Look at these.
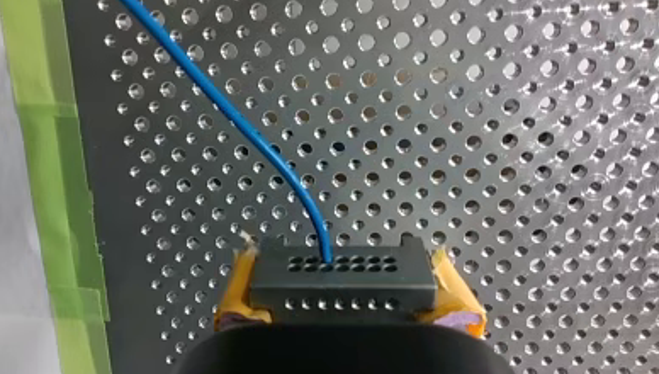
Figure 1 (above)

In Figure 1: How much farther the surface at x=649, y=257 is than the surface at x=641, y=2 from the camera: 4.1 cm.
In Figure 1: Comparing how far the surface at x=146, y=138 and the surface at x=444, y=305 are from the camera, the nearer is the surface at x=444, y=305.
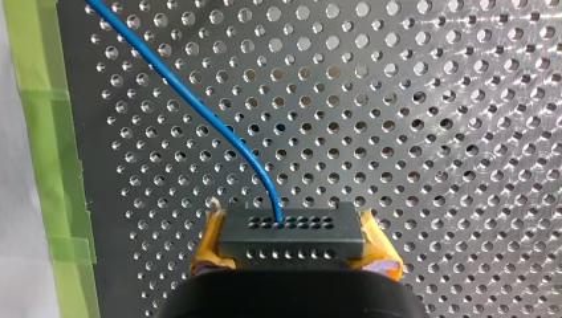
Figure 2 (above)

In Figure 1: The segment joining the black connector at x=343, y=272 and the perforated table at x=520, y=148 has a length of 21.9 cm.
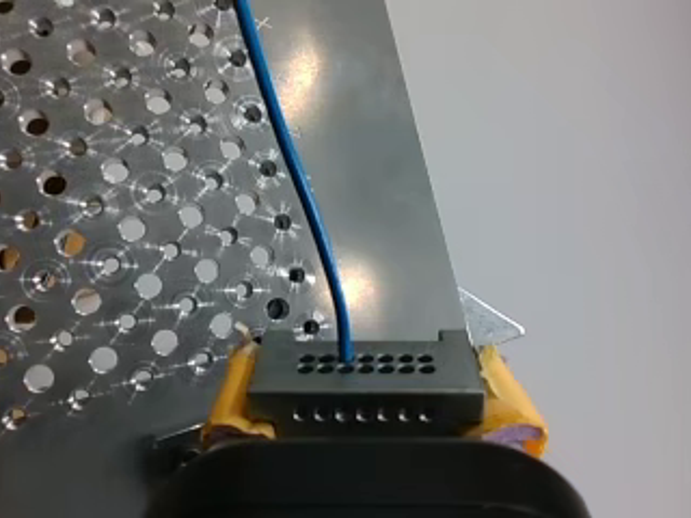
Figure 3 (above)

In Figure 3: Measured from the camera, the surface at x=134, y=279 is 22.0 cm away.
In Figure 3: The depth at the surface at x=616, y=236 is 31.5 cm.
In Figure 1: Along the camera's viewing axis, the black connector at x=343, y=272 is 11.5 cm out.
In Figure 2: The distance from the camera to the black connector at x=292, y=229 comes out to 11.7 cm.
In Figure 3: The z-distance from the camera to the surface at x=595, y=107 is 31.3 cm.
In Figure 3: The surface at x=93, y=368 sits 21.4 cm from the camera.
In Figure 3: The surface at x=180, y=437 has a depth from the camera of 22.1 cm.
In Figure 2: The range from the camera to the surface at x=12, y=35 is 29.4 cm.
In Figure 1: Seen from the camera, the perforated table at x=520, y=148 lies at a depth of 30.0 cm.
